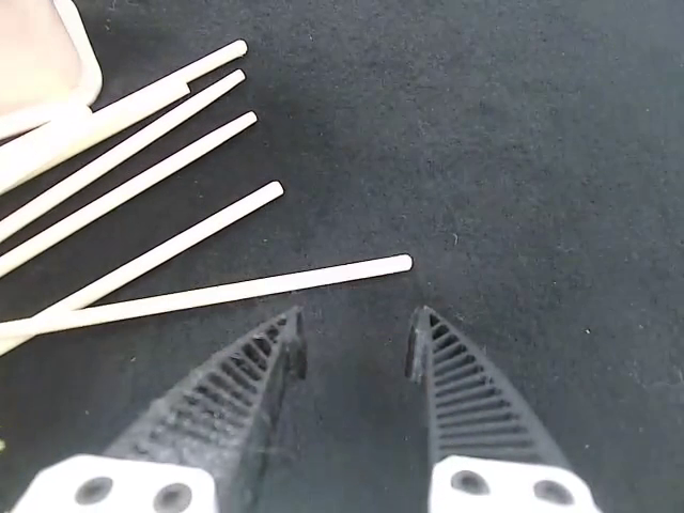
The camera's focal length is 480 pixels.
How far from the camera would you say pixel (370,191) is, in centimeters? 19 centimeters
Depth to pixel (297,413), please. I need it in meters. 0.16 meters
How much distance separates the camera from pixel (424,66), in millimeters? 208 millimeters
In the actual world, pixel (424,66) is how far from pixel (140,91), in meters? 0.12 meters
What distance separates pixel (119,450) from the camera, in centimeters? 8 centimeters
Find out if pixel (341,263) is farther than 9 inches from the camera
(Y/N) N
